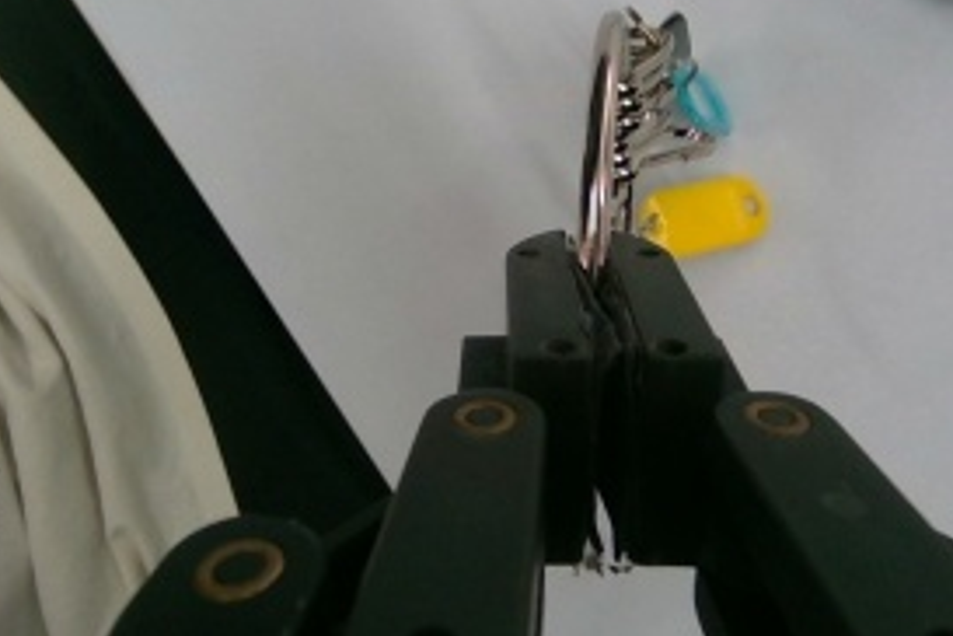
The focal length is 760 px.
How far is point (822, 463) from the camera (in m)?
0.065
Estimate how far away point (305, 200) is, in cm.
27.8
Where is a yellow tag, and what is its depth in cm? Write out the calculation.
Pixel: (706, 214)
Endpoints: (697, 184), (711, 249)
Apparent size = √((711 - 697)² + (249 - 184)²) = 66 px
Actual size ≈ 2.1 cm
Depth = focal length · actual size / apparent size = 760 · 2.1 / 66 = 24.2 cm
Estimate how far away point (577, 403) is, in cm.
8.2
